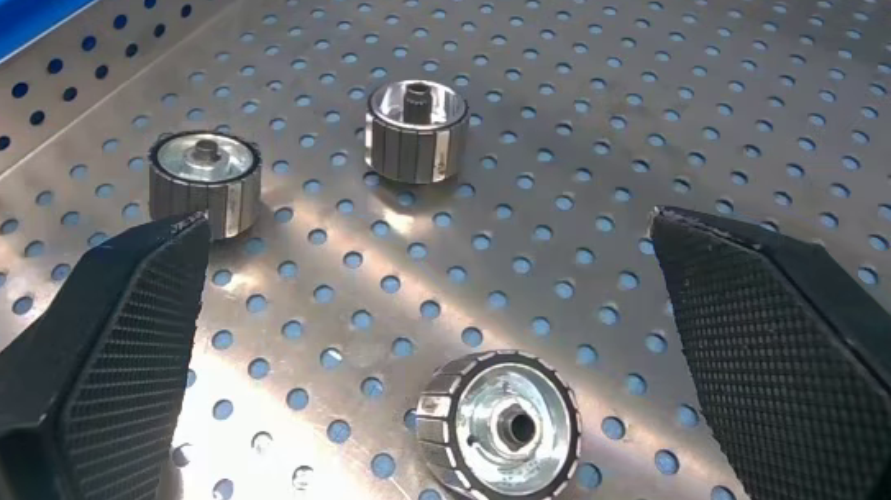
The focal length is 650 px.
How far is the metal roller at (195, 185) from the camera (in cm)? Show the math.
Actual span: about 3.7 cm
Edges: (150, 185), (260, 185)
Span in pixels = 260 - 150 = 110 px
Depth = focal length * actual span / span in pixels = 650 * 3.7 / 110 = 21.9 cm
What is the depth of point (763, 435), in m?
0.073
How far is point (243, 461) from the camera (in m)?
0.187
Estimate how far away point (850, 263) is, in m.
0.226
